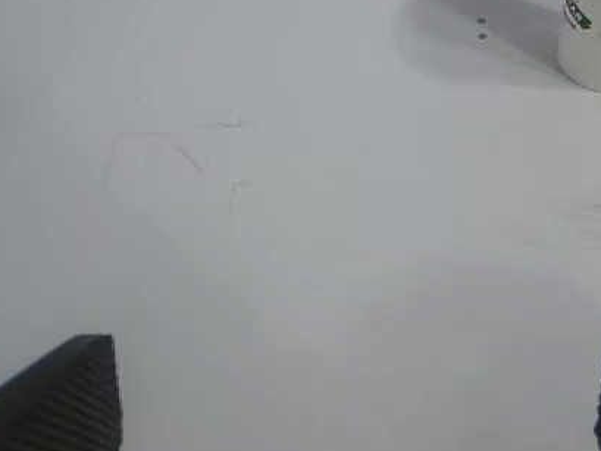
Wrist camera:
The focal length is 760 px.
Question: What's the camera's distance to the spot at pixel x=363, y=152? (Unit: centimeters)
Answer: It's roughly 43.5 cm from the lens.

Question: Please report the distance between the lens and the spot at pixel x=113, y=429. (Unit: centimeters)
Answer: Roughly 12.4 cm.

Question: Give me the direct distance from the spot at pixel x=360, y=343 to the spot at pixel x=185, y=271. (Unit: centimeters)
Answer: About 10.1 cm, straight-line.

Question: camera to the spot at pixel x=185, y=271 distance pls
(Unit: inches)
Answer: About 16.0 in.

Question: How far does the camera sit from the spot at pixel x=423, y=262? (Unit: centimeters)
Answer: It's about 39.1 cm away.

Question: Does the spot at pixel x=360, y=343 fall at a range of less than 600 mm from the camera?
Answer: yes

